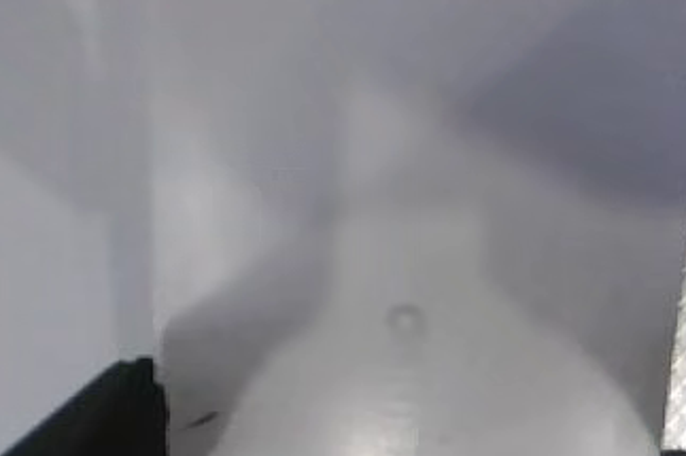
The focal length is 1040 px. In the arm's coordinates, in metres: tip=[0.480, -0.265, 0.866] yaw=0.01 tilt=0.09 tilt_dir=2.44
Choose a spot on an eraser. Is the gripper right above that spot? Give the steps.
Eraser: at (423, 158)
Spot straight below the gripper: (438, 399)
Offset right in the image: about -0.002 m
Offset up in the image: about 0.030 m
Image right, in the arm's axes = (cos(yaw), sin(yaw)) = (cos(0.01), sin(0.01)) = (1.000, 0.010)
Image up, in the arm's axes = (-sin(yaw), cos(yaw)) = (-0.010, 1.000)
Move = offset right * image right + offset up * image up = -0.002 * (1.000, 0.010) + 0.030 * (-0.010, 1.000) = (-0.002, 0.030) m
New position = tip + move = (0.480, -0.265) + (-0.002, 0.030) = (0.478, -0.235) m
Distance to move = sqrt((-0.002)^2 + 0.030^2) = 0.030 m
Lined up (within 0.02 m)? 0.030 >= 0.02, so no
